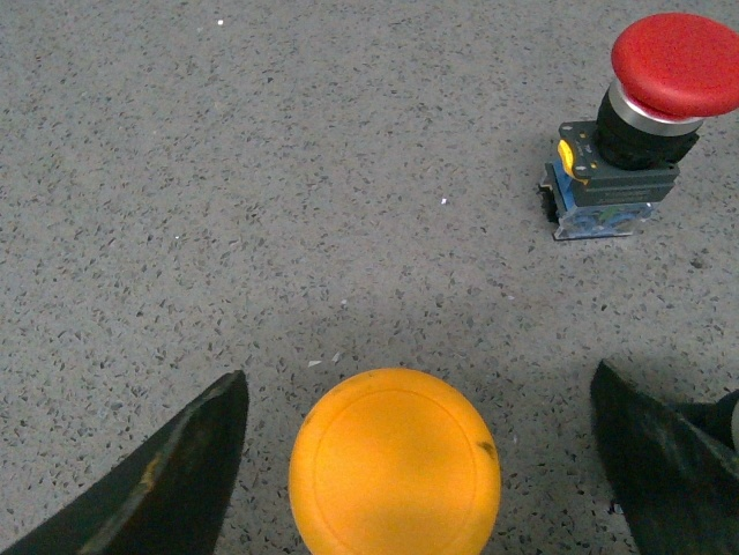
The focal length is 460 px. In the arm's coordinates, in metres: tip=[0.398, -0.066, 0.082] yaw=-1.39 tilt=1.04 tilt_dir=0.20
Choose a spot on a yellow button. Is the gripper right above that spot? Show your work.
Yellow button: at (395, 466)
Going straight down, the gripper lands at: (409, 381)
Offset right in the picture ≈ -0.004 m
Offset up in the picture ≈ -0.021 m
Picture right, in the arm's axes = (cos(yaw), sin(yaw)) = (cos(-1.39), sin(-1.39)) = (0.180, -0.984)
Picture up, in the arm's axes = (-sin(yaw), cos(yaw)) = (0.984, 0.180)
Move = offset right × picture right + offset up × picture up = -0.004 × (0.180, -0.984) + (-0.021) × (0.984, 0.180) = (-0.021, 0.000) m
New position = tip + move = (0.398, -0.066) + (-0.021, 0.000) = (0.377, -0.066) m
Distance to move = √((-0.021)² + 0.000²) = 0.021 m
Lined up (within 0.02 m)? 0.021 ≥ 0.02, so no
